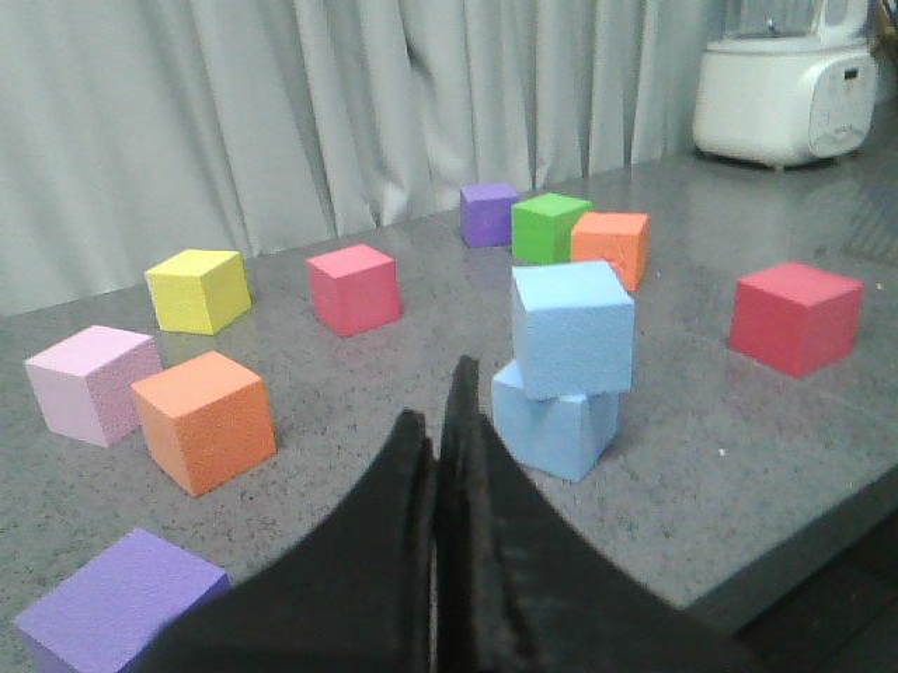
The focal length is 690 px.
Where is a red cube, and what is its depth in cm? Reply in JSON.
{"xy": [796, 314], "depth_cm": 48.4}
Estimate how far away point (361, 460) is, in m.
0.45
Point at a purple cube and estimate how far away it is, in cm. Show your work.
Position in the image: (487, 202)
Edge pixels: (489, 184), (489, 246)
Span in the image = 246 - 184 = 62 px
Real span ≈ 7.3 cm
Depth = focal length * real span / span in the image = 690 * 7.3 / 62 = 81.2 cm
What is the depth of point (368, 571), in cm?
6.9
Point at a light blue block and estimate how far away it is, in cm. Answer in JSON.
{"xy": [571, 309], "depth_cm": 37.4}
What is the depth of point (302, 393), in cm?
53.2
